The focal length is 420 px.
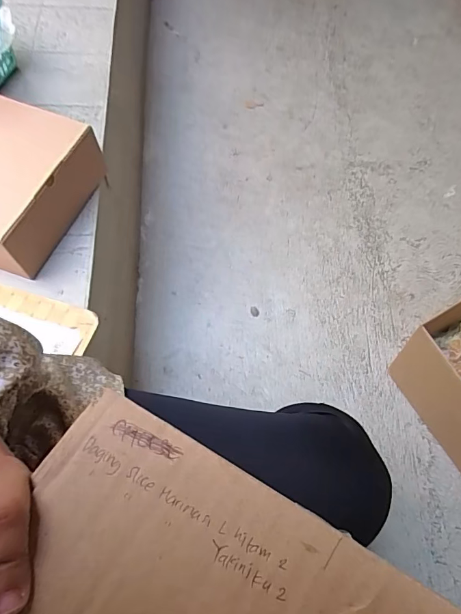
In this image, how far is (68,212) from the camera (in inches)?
26.45

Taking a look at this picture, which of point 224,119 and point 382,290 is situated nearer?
point 382,290

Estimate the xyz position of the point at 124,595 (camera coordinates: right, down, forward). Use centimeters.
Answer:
(-3.7, 10.5, 14.4)

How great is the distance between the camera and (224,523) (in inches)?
5.99

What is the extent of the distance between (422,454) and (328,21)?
3.818 ft

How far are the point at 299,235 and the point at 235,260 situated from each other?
158 millimetres

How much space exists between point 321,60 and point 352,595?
1.300 m

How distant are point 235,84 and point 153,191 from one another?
391 mm

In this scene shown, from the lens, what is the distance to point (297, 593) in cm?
13.8

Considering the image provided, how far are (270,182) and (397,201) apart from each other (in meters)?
0.301

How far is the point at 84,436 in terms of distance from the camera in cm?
17.2

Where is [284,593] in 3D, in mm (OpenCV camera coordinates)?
(20, 106, 139)

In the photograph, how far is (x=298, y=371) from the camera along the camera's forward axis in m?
0.814

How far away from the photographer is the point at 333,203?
997mm

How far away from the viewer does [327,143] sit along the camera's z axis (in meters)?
1.074

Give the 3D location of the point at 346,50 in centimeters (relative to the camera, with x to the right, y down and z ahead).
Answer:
(32.6, -66.2, 119.6)

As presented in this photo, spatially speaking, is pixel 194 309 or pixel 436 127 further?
pixel 436 127

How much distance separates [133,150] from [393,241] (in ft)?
1.912

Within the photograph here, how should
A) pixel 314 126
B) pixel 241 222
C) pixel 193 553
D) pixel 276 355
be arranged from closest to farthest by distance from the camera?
pixel 193 553 < pixel 276 355 < pixel 241 222 < pixel 314 126

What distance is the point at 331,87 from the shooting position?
115.7cm

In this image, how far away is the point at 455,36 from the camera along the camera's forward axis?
121.1 cm

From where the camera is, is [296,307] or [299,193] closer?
[296,307]

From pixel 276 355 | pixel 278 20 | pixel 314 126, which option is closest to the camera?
pixel 276 355
